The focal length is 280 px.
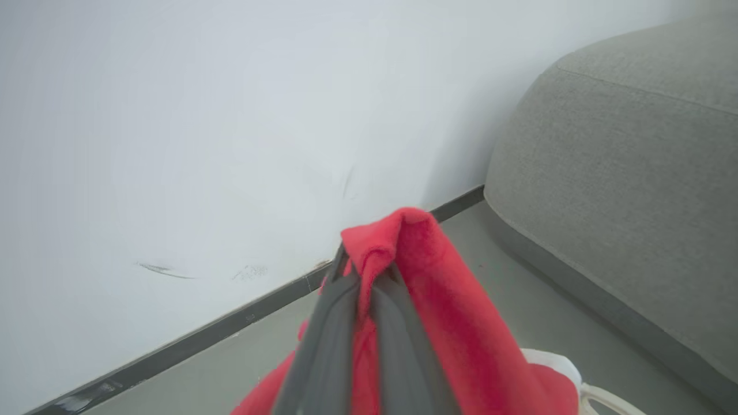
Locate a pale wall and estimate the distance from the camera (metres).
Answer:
(173, 115), 0.250 metres

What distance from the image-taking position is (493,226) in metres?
0.569

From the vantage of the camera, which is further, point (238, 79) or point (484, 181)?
point (484, 181)

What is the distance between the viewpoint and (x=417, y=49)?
1.122ft

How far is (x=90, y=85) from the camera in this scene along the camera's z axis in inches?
8.22

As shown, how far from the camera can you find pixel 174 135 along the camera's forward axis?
0.259 metres

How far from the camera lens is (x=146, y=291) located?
32.8cm

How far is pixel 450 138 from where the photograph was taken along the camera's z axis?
464 millimetres

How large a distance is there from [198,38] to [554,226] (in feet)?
1.428

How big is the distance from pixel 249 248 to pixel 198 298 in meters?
0.099

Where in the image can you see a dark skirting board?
(231,329)

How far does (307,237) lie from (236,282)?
0.116 meters

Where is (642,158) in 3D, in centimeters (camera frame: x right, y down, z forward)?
(26.3, -3.8, 26.0)

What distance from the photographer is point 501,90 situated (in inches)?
18.19

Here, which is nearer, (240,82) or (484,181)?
(240,82)

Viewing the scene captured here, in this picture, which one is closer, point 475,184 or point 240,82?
point 240,82

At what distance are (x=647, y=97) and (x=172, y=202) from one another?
481 mm

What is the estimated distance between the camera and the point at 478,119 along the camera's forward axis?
0.473 meters

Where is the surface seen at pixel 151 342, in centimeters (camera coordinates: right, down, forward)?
(-29.4, 19.5, 37.1)
